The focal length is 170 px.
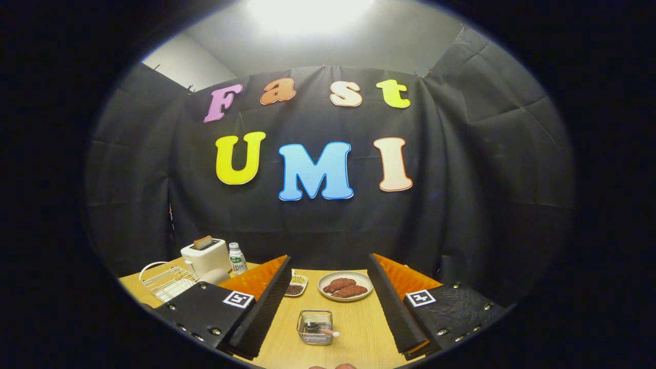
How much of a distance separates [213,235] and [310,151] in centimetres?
76.6

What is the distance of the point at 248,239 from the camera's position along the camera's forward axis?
759mm

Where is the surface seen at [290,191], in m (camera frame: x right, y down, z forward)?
(-0.196, 0.003, 0.767)

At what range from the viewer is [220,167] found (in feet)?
2.50

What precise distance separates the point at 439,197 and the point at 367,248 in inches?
18.36

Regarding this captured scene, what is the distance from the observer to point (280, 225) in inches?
30.07

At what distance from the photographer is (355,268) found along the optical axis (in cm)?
75.6

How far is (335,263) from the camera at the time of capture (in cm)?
75.8

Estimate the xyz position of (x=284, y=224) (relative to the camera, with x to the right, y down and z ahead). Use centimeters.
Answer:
(-23.0, 18.0, 76.4)

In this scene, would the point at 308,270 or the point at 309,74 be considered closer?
the point at 308,270

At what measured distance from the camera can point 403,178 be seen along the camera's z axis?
76.4cm

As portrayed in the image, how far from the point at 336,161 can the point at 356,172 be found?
0.11 meters

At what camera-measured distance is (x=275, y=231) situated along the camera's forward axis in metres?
0.76

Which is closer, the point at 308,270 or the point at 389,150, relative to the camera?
the point at 308,270

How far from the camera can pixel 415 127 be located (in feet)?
2.51

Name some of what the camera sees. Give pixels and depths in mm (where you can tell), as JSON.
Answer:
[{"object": "small rectangular dish", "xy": [297, 286], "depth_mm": 524}, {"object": "white toaster", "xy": [205, 256], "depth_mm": 422}, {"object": "round plate", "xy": [345, 286], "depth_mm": 522}, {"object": "small bottle", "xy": [237, 258], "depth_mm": 488}, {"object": "white wire dish rack", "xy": [169, 282]}, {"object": "wooden worktop", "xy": [354, 327]}]

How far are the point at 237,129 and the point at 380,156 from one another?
79.1 cm

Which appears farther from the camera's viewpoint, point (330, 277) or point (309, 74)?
point (309, 74)
